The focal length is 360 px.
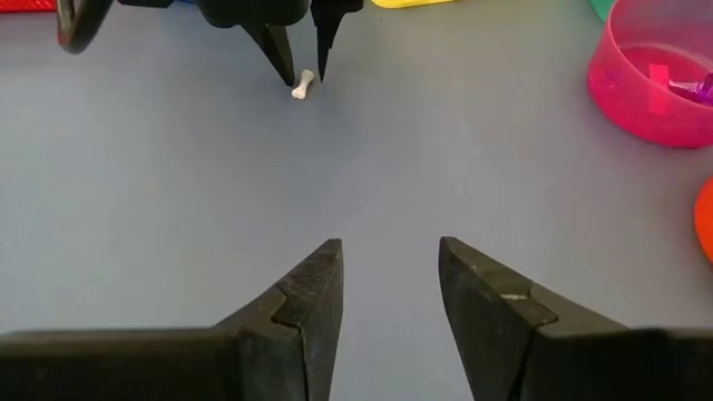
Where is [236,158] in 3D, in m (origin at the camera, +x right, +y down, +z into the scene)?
(-0.079, -0.026, 0.243)

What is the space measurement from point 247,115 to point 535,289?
23.3cm

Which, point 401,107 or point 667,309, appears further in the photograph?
point 401,107

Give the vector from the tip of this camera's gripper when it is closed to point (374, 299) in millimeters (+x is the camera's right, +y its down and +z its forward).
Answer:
(0, 37, 89)

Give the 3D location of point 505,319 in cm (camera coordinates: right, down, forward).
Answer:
(2.8, 2.3, 6.7)

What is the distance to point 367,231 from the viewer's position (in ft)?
0.71

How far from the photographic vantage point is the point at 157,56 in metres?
0.29

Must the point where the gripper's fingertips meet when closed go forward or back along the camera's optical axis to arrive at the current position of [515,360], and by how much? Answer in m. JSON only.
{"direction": "back", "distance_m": 0.045}

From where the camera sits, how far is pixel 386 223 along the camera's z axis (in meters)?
0.22

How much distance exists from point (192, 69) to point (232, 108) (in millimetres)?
56

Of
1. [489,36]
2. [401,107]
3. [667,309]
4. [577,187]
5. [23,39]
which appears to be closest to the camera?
[667,309]

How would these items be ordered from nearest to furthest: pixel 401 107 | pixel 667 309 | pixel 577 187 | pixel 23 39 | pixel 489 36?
pixel 667 309 < pixel 577 187 < pixel 401 107 < pixel 489 36 < pixel 23 39

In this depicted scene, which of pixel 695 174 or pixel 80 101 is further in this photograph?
pixel 80 101

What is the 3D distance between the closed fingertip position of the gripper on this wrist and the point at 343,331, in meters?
0.10

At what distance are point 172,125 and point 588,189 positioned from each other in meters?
0.28

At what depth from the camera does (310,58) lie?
284mm

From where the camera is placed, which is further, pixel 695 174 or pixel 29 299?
pixel 695 174

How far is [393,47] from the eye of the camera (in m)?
0.29

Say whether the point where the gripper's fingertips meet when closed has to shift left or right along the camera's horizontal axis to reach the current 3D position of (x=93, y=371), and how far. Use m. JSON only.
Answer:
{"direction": "left", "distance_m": 0.036}

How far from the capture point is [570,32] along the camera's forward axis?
0.29m

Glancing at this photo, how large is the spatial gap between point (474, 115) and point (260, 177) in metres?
0.15

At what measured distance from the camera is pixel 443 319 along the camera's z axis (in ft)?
0.63

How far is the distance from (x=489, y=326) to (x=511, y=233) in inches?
6.03

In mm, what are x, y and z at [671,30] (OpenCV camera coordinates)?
(231, -122, 263)

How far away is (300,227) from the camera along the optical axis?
0.718 ft

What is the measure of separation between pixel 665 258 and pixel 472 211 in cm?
10.8

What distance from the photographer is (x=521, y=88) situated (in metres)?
0.26
